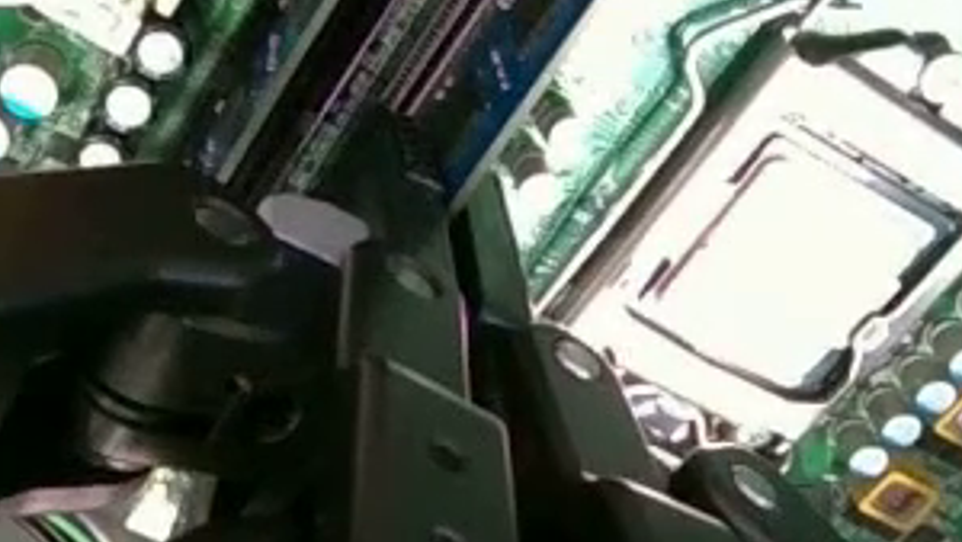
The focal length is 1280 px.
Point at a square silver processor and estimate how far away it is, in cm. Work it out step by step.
Location: (825, 203)
Opposite edges: (668, 389), (912, 100)
Apparent size = sqrt((912 - 668)**2 + (389 - 100)**2) = 378 px
True size ~ 5.4 cm
Depth = focal length * true size / apparent size = 1280 * 5.4 / 378 = 18.3 cm
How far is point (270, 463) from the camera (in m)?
0.108
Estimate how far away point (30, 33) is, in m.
0.169
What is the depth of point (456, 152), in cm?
16.3
